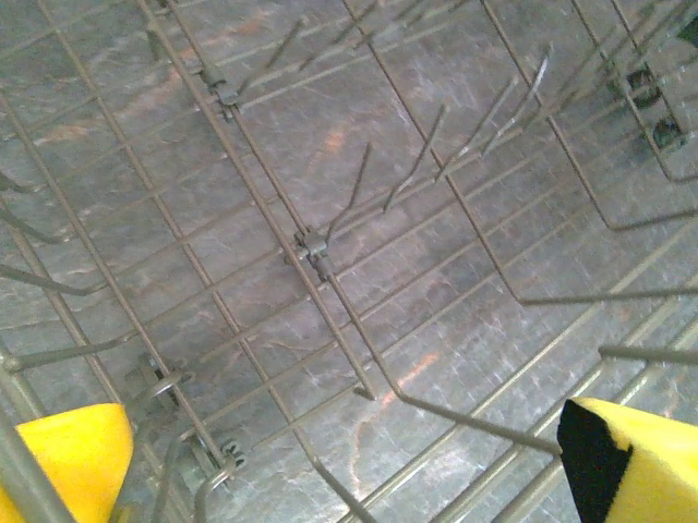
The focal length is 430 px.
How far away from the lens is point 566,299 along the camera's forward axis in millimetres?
347

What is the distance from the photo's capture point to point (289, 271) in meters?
0.282

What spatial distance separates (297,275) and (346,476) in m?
0.133

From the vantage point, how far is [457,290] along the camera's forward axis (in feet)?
1.045

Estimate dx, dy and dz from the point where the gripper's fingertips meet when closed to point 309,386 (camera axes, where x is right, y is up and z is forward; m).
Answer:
(-0.023, -0.044, 0.180)

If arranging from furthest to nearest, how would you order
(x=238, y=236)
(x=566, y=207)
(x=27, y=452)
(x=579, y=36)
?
(x=579, y=36) > (x=566, y=207) > (x=238, y=236) > (x=27, y=452)

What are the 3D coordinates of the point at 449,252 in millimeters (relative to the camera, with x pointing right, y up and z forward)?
(80, 8, 322)

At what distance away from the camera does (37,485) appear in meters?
0.065

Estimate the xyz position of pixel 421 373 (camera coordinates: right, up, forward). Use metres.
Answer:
(0.054, -0.077, 0.299)

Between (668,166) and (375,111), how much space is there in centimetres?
30.5

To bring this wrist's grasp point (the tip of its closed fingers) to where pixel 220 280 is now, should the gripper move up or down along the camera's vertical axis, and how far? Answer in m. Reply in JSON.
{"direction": "up", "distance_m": 0.023}

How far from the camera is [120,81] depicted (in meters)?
0.267

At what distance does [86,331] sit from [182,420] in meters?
0.074

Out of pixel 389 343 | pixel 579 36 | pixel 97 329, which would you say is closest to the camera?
pixel 97 329

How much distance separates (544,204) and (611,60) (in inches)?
6.86

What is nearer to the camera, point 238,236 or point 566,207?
point 238,236

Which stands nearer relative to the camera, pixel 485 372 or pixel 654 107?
pixel 485 372

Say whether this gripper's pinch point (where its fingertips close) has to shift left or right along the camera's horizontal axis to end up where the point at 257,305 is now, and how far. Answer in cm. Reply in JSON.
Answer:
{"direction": "left", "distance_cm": 5.6}

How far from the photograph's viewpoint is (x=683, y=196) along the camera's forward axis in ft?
1.352

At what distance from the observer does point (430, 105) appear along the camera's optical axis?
0.337m

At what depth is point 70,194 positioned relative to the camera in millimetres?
249

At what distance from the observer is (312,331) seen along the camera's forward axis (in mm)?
280

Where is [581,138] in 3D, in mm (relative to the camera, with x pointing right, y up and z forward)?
(214, 111, 382)

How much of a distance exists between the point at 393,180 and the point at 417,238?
4.6 centimetres

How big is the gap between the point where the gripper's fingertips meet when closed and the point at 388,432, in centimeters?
20.9

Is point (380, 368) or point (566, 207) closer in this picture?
point (380, 368)

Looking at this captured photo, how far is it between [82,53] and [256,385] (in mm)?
232
